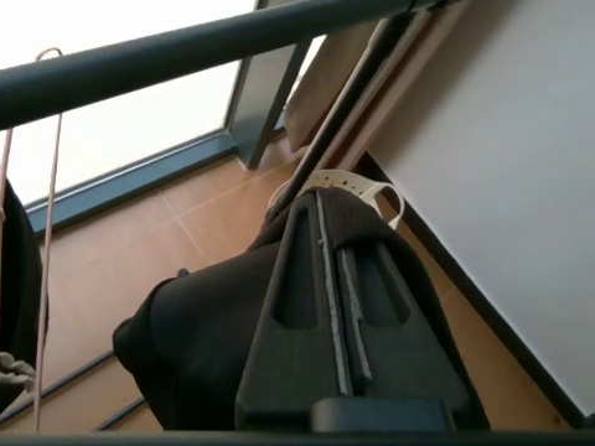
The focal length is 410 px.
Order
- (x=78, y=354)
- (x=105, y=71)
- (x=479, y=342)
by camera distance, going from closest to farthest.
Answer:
(x=105, y=71), (x=78, y=354), (x=479, y=342)

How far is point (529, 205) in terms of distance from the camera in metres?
1.311

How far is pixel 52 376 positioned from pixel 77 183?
60.9 cm

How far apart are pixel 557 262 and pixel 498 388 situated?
0.564m

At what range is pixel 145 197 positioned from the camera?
1.397 m

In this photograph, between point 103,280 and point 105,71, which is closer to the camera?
point 105,71

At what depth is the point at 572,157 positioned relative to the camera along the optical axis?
3.795ft

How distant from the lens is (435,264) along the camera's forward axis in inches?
66.02

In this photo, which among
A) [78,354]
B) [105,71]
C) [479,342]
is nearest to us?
[105,71]

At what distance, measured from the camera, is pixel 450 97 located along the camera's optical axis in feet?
4.460

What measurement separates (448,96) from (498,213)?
0.445m

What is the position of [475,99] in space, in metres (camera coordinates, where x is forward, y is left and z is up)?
(1.302, -0.574, 0.399)

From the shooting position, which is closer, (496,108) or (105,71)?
(105,71)

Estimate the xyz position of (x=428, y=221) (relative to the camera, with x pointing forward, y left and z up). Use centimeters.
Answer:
(166.0, -53.6, 0.8)

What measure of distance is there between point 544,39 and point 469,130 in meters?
0.346

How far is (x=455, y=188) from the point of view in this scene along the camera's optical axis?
1501 millimetres

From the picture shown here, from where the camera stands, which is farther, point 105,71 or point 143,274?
point 143,274

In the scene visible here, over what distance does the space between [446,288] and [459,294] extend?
0.206 ft

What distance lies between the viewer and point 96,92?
0.644ft

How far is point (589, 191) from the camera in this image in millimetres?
1158

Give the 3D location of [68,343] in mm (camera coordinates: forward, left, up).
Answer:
(1149, 656, -347)

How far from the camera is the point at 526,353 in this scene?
1551mm

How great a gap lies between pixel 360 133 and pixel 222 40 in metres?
1.327
